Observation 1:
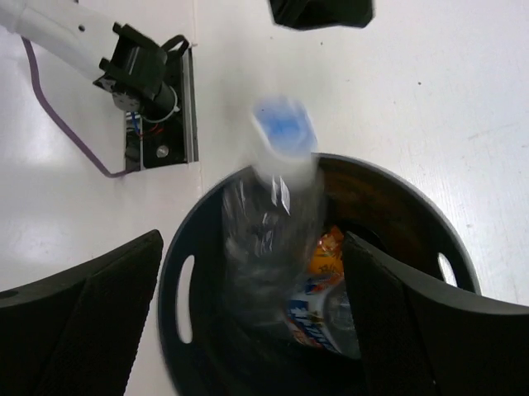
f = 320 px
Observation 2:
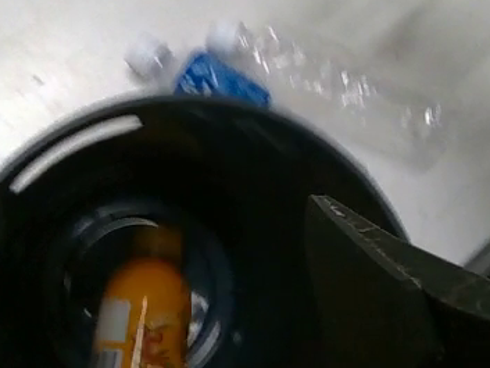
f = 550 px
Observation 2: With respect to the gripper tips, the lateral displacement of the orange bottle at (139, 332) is 1.4cm to the left.
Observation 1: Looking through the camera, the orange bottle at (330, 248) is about 35.5cm away.
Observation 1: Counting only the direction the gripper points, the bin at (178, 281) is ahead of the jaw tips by 1.8cm.
